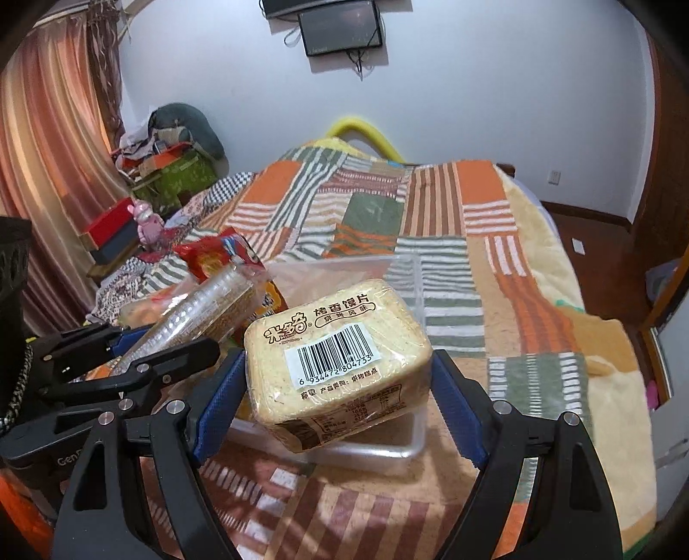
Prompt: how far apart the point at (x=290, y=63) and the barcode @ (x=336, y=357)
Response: 160 centimetres

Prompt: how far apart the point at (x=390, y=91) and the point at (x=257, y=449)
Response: 152 centimetres

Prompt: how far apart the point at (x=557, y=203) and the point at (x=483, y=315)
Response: 173 centimetres

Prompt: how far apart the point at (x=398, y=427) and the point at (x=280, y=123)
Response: 164 centimetres

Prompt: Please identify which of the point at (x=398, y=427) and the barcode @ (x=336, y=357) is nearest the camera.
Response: the barcode @ (x=336, y=357)

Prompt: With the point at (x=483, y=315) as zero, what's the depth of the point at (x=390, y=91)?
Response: 88 centimetres

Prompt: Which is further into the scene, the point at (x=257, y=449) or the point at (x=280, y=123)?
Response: the point at (x=280, y=123)

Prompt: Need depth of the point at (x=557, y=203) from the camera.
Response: 123 centimetres

